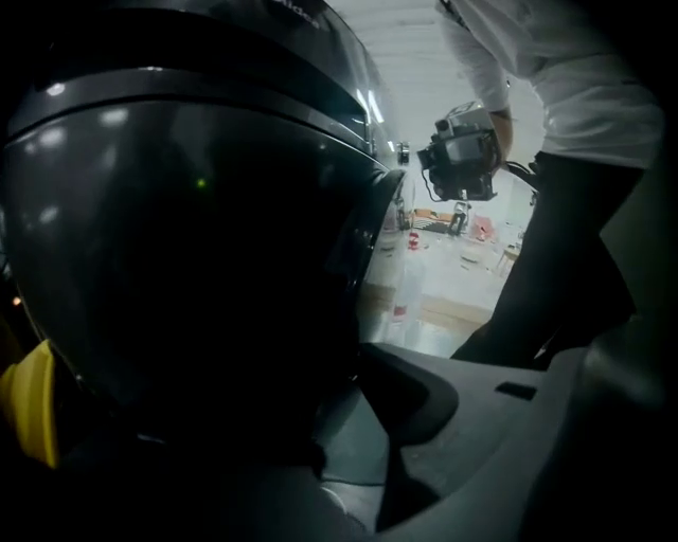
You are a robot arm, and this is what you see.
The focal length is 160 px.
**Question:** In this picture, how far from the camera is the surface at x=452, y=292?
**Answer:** 180.9 cm from the camera.

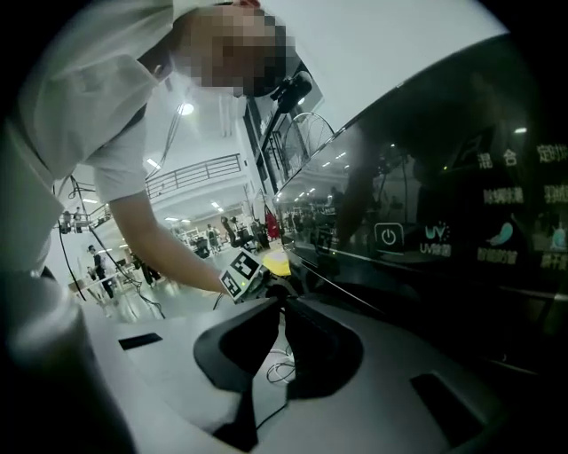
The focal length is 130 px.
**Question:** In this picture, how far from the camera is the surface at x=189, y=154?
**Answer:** 412.0 cm from the camera.

